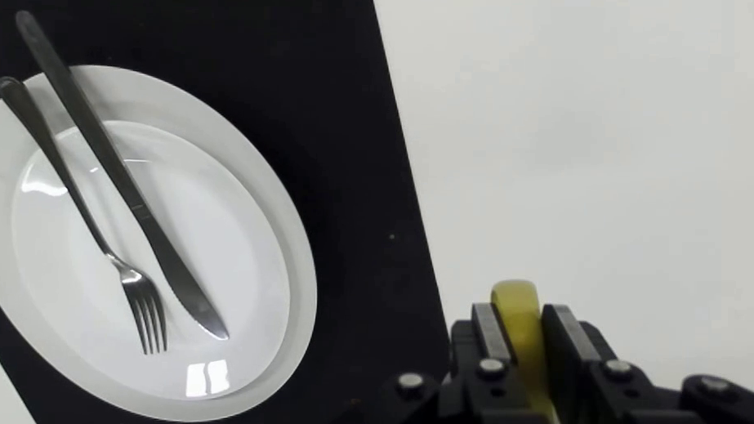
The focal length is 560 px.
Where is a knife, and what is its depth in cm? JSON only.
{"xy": [189, 293], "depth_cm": 36.5}
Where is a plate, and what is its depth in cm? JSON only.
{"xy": [204, 177], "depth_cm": 33.1}
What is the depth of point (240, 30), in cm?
30.9
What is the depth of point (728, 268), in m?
0.314
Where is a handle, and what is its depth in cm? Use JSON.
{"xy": [12, 91], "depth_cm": 31.2}
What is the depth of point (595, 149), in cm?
30.1
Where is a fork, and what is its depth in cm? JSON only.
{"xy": [139, 287], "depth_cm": 37.2}
